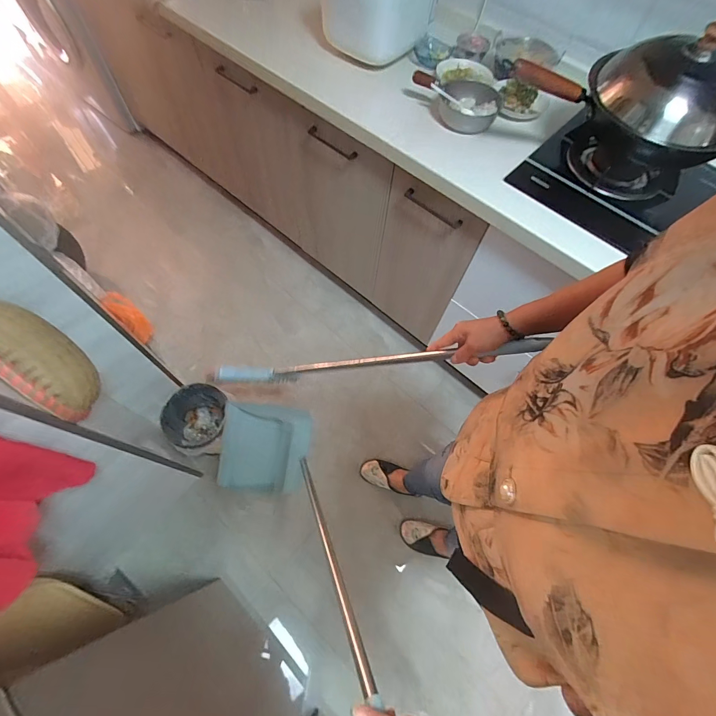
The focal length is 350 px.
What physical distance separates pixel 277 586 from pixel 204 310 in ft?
3.711

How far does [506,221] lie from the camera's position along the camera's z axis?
0.767 metres

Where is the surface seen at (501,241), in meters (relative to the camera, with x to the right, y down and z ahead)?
(0.343, -0.278, 0.832)

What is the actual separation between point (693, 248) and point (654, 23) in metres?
1.127

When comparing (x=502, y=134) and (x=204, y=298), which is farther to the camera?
(x=204, y=298)

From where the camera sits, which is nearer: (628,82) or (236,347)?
(628,82)

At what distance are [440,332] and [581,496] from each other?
1016 mm

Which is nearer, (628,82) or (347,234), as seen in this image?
(628,82)

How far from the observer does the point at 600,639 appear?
0.675 ft

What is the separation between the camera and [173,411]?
1.156m

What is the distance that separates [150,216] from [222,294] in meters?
0.904

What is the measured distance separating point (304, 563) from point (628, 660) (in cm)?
121.3

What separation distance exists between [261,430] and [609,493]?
0.901 meters

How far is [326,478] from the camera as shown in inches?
50.22

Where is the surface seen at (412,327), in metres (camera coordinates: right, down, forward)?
(0.234, -0.130, 1.501)

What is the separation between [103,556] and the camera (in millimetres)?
1093

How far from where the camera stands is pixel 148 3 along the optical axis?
1.141 metres

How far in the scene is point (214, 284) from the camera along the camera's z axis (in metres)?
1.638

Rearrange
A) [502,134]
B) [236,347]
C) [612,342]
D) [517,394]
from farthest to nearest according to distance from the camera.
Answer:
[236,347]
[502,134]
[517,394]
[612,342]

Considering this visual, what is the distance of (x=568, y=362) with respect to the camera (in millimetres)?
265

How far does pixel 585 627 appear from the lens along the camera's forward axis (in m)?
0.215

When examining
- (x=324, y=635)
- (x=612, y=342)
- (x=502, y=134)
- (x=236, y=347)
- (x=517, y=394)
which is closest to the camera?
(x=612, y=342)

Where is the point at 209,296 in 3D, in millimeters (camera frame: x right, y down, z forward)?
(-682, -284, 1604)
